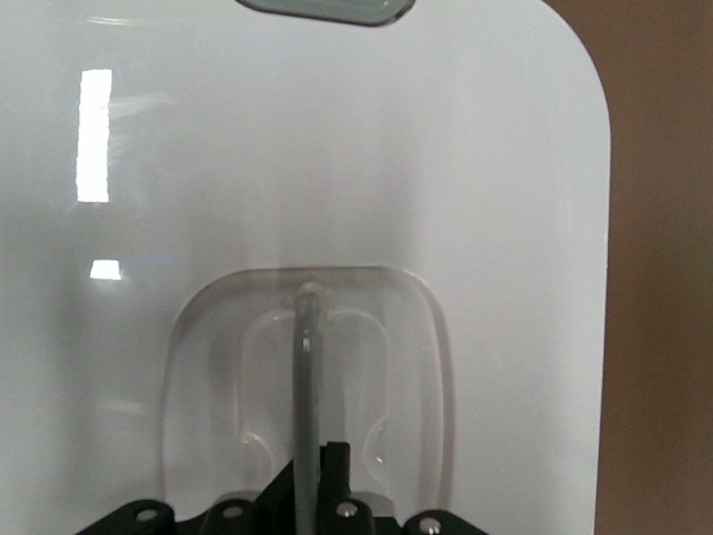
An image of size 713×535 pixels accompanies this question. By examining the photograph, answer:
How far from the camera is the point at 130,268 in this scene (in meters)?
0.218

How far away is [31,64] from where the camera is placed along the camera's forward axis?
0.201 metres

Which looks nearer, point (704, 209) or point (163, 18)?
point (163, 18)

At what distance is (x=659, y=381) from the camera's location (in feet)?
1.188

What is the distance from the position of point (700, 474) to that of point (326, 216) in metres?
0.363

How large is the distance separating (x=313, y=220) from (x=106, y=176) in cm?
9.1

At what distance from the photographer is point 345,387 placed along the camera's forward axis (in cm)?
23.5

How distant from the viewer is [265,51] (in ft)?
0.756

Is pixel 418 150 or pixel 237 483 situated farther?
pixel 418 150

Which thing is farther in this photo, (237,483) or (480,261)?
(480,261)

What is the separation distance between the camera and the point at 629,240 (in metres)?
0.347

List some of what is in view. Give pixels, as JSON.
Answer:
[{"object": "lid", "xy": [99, 135]}]

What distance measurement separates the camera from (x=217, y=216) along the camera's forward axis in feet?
0.746

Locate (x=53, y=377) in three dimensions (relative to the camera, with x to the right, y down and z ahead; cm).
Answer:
(-12.8, 4.7, 20.8)

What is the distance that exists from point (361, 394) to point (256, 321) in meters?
0.061

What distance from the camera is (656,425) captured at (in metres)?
0.362

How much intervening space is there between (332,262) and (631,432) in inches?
10.41

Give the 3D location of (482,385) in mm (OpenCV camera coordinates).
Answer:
(66, 62, 263)
